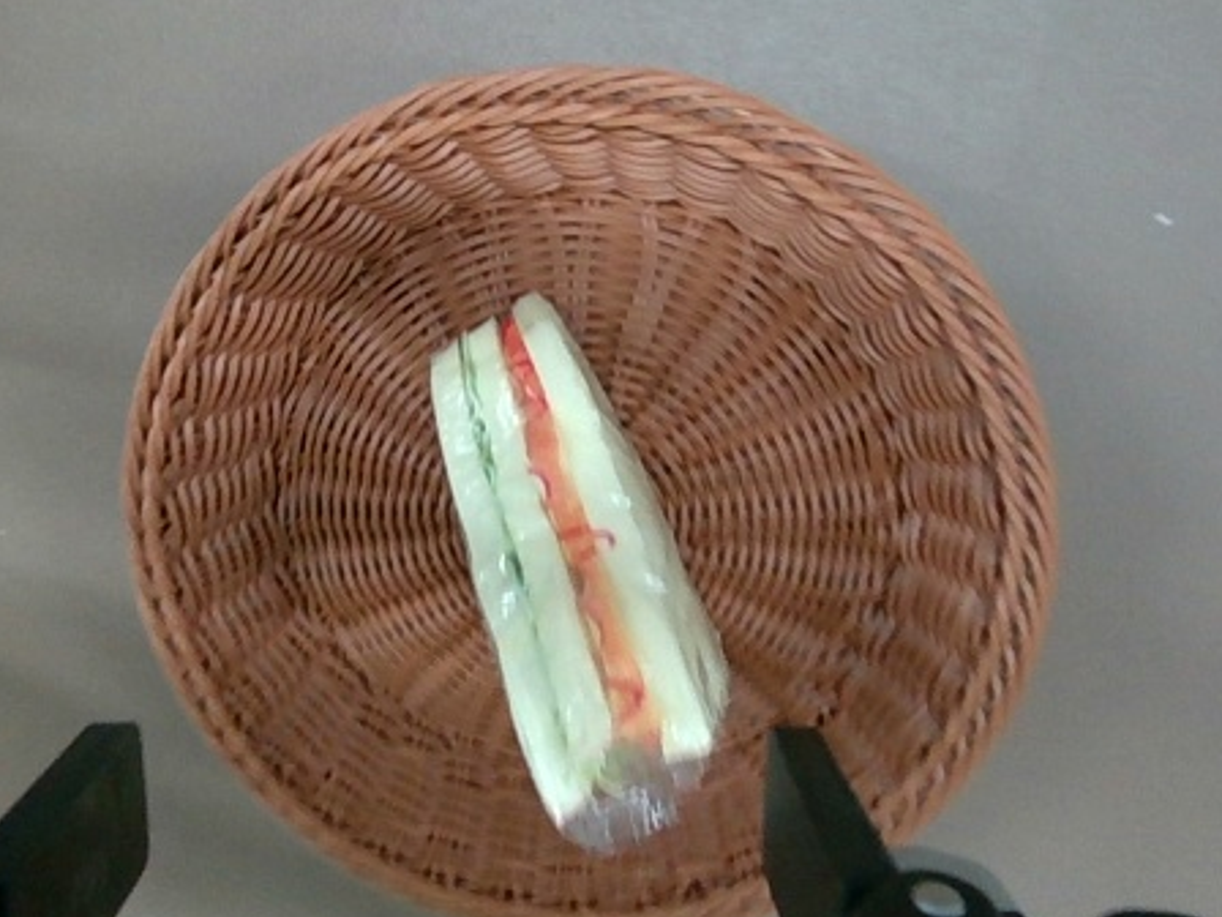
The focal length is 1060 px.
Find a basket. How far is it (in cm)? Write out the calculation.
Pixel: (863, 416)
Opposite edges: (189, 703), (989, 295)
Apparent size = √((989 - 189)² + (703 - 295)²) = 898 px
Physical size ≈ 29.0 cm
Depth = focal length · physical size / apparent size = 1060 · 29.0 / 898 = 34.2 cm
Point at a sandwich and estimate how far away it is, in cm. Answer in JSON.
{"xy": [571, 569], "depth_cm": 29.0}
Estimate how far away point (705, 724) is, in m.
0.268
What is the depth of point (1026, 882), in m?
0.404
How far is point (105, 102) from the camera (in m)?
0.367
